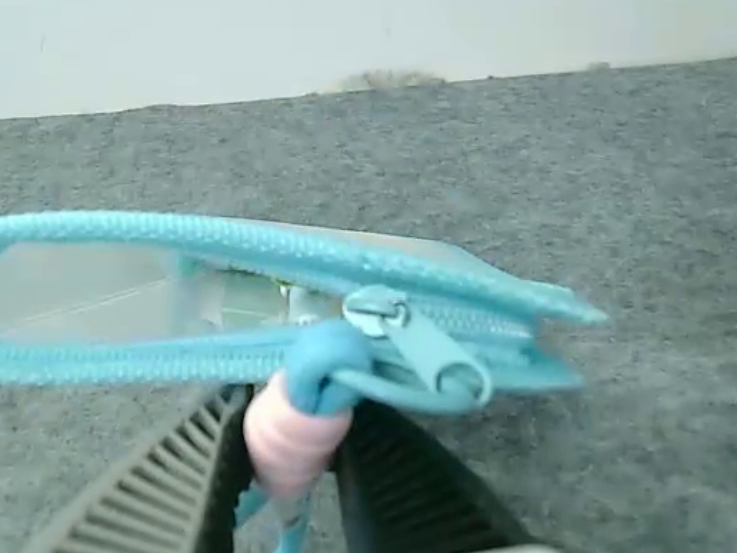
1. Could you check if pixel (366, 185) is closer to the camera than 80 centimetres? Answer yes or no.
yes
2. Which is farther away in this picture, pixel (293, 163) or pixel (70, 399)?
pixel (293, 163)
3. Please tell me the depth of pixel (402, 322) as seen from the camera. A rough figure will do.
11 centimetres
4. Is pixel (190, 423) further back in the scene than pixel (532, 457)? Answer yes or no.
no
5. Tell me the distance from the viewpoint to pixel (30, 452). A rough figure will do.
25 centimetres
